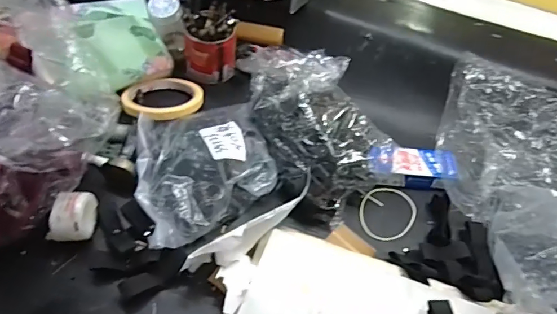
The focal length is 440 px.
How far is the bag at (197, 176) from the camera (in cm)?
46.2
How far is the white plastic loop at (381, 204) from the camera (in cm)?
47.8
